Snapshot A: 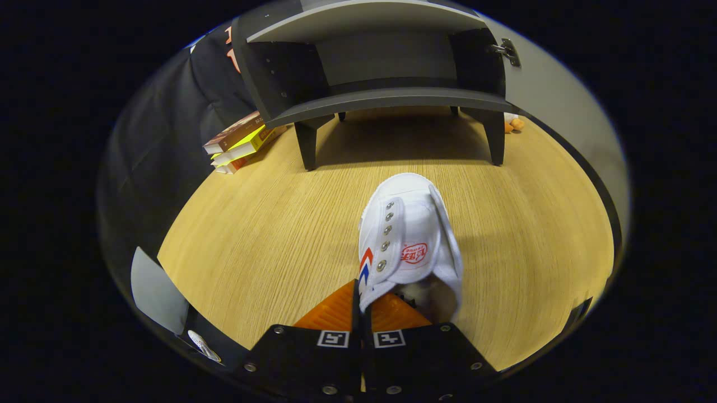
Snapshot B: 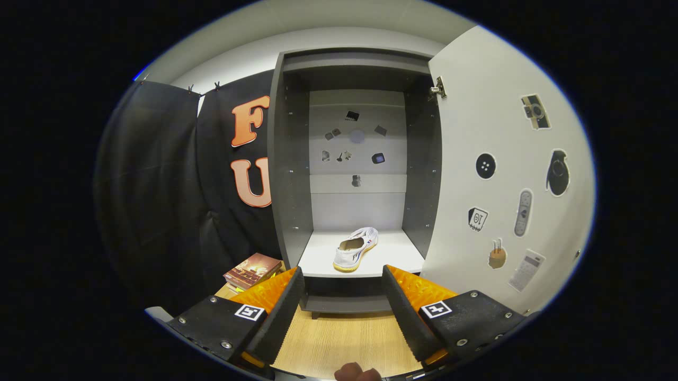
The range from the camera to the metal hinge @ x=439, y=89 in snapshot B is 10.1 inches.
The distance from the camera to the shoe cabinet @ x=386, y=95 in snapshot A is 6.9 inches.
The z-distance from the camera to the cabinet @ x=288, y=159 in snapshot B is 15.4 inches.
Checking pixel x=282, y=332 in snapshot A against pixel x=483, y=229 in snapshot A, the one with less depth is pixel x=282, y=332 in snapshot A.
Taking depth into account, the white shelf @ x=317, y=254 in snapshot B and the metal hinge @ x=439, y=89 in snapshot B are 22.4 inches apart.
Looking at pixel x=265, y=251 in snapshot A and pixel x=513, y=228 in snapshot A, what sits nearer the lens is pixel x=513, y=228 in snapshot A.
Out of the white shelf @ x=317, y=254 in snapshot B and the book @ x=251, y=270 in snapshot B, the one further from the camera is the book.
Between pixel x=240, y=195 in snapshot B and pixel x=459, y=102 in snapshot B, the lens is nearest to pixel x=459, y=102 in snapshot B.
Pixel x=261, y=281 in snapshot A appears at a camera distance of 7.1 inches.
